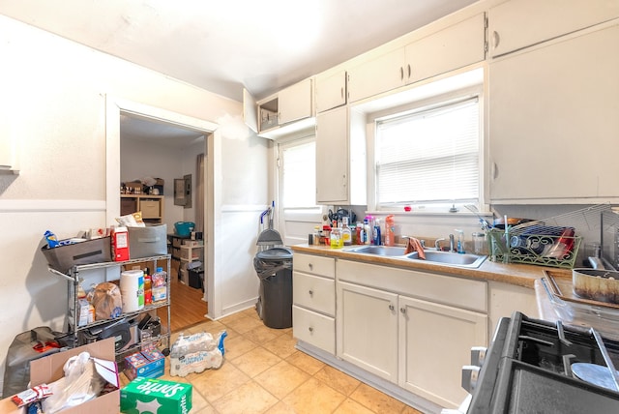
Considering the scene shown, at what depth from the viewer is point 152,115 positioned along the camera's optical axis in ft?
7.53

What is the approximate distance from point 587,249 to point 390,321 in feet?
4.03

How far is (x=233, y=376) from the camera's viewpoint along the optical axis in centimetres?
184

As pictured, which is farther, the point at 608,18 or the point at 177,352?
the point at 177,352

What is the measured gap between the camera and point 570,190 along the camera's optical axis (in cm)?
133

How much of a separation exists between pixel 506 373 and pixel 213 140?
292 centimetres

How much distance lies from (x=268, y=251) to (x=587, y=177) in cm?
245

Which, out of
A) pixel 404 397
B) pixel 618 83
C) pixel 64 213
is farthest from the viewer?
pixel 64 213

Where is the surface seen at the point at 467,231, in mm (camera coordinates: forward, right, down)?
(1865, 1194, 186)

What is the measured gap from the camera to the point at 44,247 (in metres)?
1.71

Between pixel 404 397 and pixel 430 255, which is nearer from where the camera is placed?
pixel 404 397

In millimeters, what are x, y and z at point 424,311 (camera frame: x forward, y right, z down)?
(1482, 688, 630)

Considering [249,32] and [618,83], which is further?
[249,32]

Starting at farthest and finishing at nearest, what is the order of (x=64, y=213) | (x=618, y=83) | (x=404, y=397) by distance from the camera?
(x=64, y=213) > (x=404, y=397) > (x=618, y=83)

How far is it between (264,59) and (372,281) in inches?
82.1

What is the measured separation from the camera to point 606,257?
55.6 inches

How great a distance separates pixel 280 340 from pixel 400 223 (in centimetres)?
156

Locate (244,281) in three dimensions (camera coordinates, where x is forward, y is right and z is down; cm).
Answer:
(307, -81, 93)

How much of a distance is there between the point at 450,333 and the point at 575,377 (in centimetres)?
107

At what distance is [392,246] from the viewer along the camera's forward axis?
211 cm

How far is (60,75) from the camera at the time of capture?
1863mm

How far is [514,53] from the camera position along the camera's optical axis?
147 centimetres

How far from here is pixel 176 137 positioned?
14.5ft
